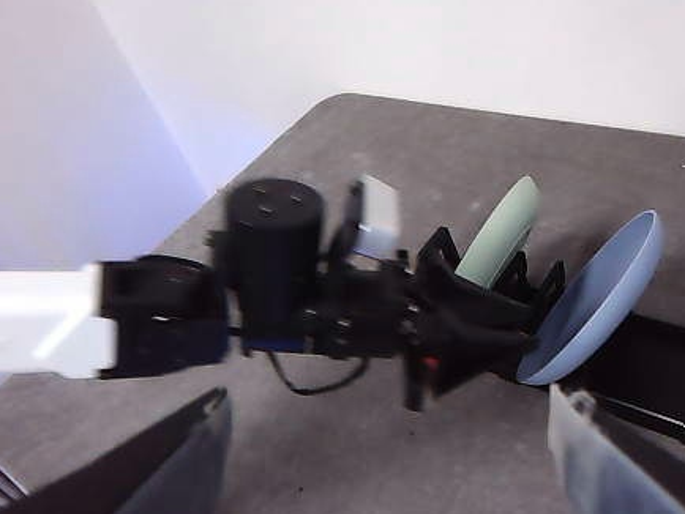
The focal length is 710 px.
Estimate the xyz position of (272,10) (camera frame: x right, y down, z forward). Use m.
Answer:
(-0.117, -0.416, 1.225)

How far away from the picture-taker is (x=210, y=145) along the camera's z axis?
5.613 ft

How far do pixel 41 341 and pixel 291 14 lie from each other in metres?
0.880

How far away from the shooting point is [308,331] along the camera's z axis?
497 mm

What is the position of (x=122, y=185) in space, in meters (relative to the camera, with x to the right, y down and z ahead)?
(-0.518, -0.170, 1.746)

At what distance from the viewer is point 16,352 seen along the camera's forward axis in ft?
1.511

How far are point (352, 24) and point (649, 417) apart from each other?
767mm

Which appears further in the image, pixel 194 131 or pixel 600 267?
pixel 194 131

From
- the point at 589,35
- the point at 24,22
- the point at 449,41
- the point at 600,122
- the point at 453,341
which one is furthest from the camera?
the point at 24,22

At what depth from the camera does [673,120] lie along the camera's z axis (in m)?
0.882

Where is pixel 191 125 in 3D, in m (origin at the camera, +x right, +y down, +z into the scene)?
(-0.348, -0.307, 1.703)

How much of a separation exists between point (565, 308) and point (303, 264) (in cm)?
34.9

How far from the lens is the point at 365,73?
1.188 m

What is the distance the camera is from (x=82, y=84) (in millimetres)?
1601

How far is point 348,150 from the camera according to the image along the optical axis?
3.627ft

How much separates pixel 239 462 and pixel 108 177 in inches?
44.59

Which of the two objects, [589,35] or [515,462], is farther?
[589,35]

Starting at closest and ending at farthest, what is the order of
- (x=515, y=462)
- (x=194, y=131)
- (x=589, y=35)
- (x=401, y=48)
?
(x=515, y=462) → (x=589, y=35) → (x=401, y=48) → (x=194, y=131)

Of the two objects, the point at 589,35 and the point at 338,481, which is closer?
the point at 338,481

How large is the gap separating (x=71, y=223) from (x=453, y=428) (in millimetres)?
1252

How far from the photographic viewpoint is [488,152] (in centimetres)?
98.9

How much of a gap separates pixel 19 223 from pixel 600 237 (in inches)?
49.75

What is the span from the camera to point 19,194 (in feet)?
5.170
